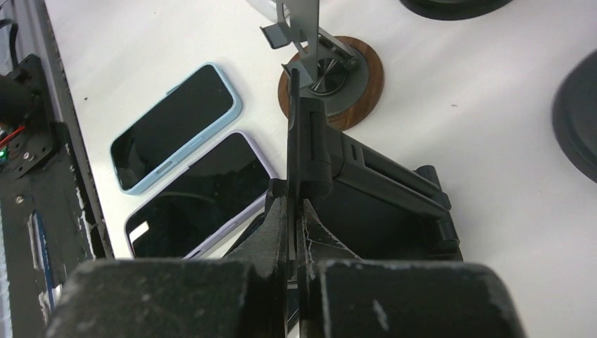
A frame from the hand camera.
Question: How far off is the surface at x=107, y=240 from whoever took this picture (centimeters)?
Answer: 30.6

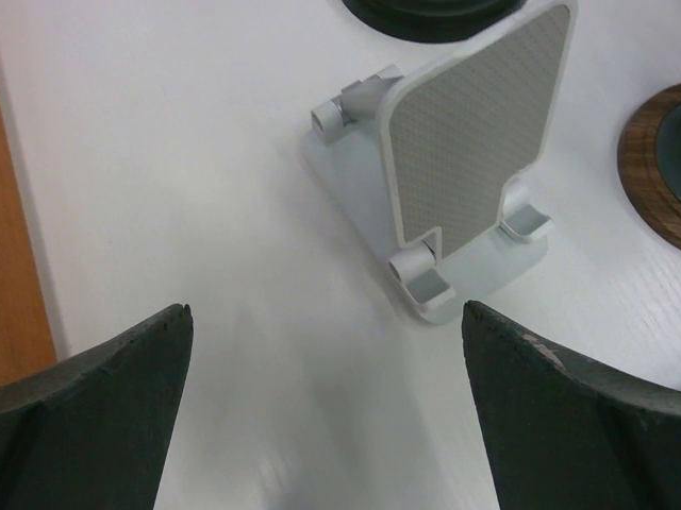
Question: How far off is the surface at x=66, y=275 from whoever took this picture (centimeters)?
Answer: 20.8

